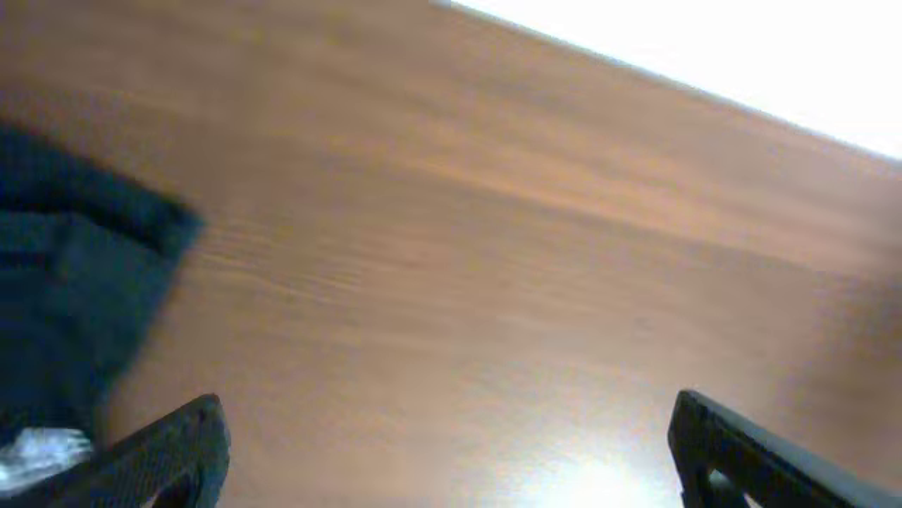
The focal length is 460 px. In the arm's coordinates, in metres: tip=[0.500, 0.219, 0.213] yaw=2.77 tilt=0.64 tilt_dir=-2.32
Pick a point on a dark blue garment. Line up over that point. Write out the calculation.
Dark blue garment: pixel (78, 288)
Spot straight below the gripper: (360, 346)
Error right in the image ≈ -0.161 m
Error up in the image ≈ 0.036 m
Image right, in the arm's axes = (cos(yaw), sin(yaw)) = (cos(2.77), sin(2.77)) = (-0.932, 0.363)
Image up, in the arm's axes = (-sin(yaw), cos(yaw)) = (-0.363, -0.932)
Move = error right × image right + error up × image up = -0.161 × (-0.932, 0.363) + 0.036 × (-0.363, -0.932) = (0.137, -0.092) m
Target = tip + move = (0.500, 0.219) + (0.137, -0.092) = (0.637, 0.127) m
Distance to move = √(0.137² + (-0.092)²) = 0.165 m
Already lined up (within 0.02 m)? 0.165 ≥ 0.02, so no
